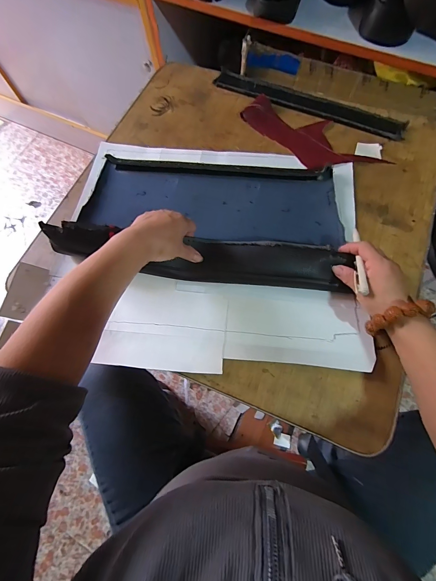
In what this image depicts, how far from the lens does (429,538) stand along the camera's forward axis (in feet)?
1.195

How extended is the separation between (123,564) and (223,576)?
0.216 feet

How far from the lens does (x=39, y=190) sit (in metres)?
1.217

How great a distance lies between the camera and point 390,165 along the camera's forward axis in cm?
49.8

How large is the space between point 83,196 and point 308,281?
15.99 inches

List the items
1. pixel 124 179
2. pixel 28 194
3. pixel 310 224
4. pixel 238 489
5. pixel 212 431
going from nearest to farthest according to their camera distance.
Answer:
pixel 238 489
pixel 310 224
pixel 124 179
pixel 212 431
pixel 28 194

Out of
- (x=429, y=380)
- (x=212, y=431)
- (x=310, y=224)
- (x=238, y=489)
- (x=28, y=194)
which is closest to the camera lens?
(x=238, y=489)

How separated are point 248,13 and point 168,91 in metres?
0.199

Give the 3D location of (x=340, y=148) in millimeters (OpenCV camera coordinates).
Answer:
(225, -259, 516)

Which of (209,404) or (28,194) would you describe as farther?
(28,194)

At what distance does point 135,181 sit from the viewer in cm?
49.7

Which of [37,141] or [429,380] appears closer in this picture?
[429,380]

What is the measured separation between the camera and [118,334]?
0.406 m

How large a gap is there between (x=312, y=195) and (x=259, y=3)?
35.2 centimetres

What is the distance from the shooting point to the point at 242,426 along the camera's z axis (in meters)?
0.846

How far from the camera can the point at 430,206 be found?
464mm

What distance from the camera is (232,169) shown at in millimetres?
498

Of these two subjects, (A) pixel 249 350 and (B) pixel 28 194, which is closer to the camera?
(A) pixel 249 350

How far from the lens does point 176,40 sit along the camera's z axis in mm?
670

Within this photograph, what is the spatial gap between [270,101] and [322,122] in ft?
0.355

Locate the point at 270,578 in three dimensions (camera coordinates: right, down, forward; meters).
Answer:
(0.032, 0.175, 0.172)

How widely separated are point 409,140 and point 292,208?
0.886 feet

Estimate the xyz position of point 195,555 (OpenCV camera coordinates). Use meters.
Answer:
(-0.015, 0.171, 0.182)
